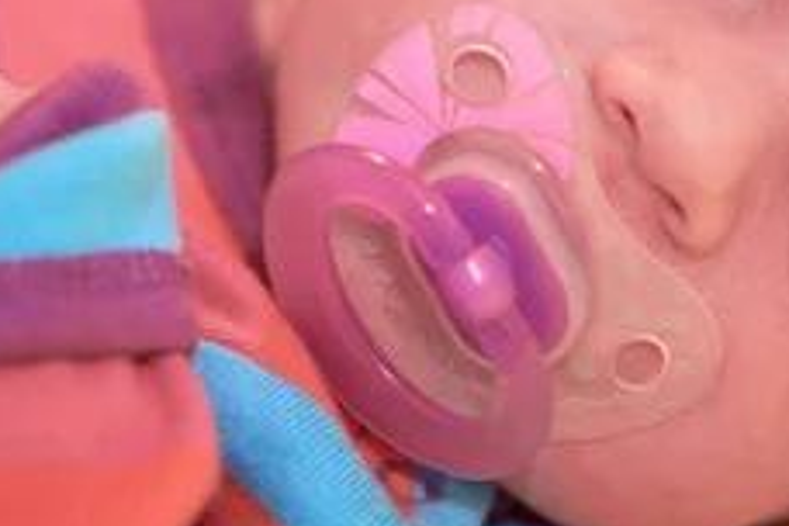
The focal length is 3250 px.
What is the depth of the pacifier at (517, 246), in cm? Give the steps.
Edges: (406, 32), (634, 432)
Real size: about 4.3 cm
Size in the image = sqrt((634 - 406)^2 + (432 - 32)^2) = 460 px
Distance = focal length * real size / size in the image = 3250 * 4.3 / 460 = 30.4 cm
